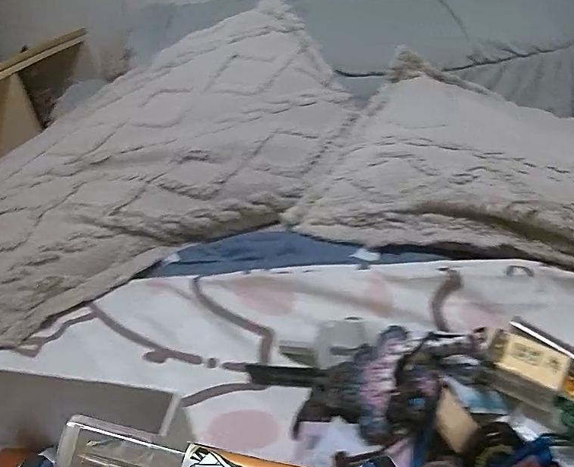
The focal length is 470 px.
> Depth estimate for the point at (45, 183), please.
59 cm
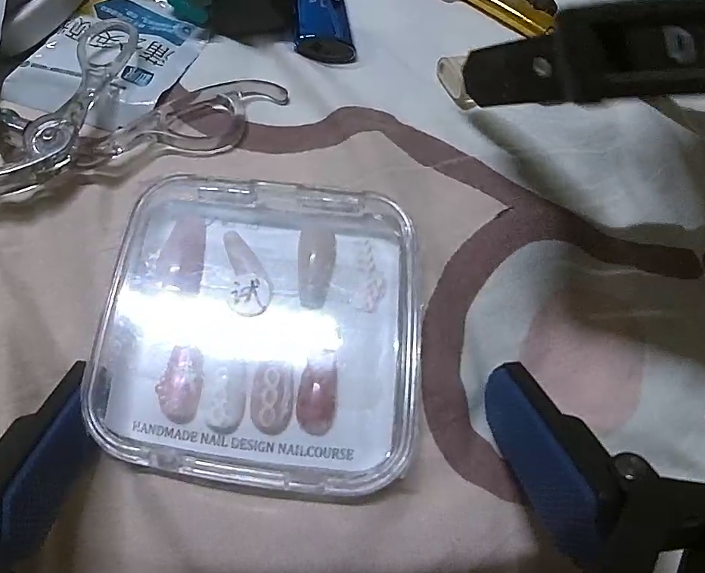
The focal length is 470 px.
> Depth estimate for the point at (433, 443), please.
10 cm
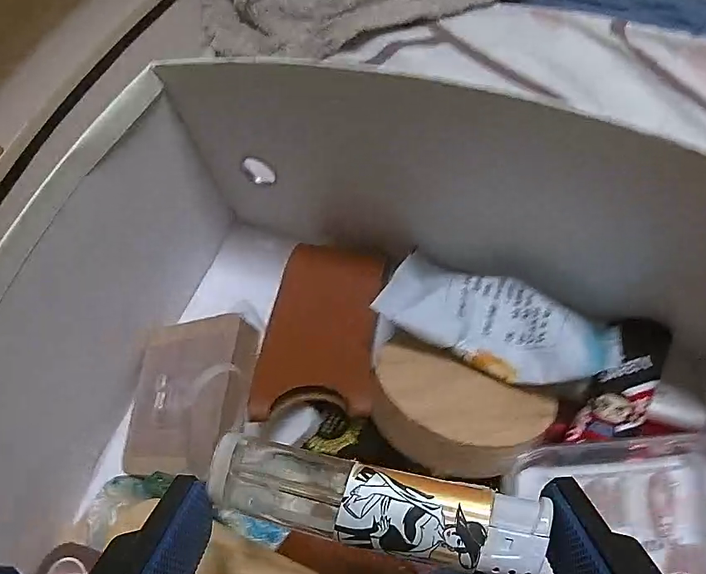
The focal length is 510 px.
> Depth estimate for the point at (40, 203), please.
16 cm
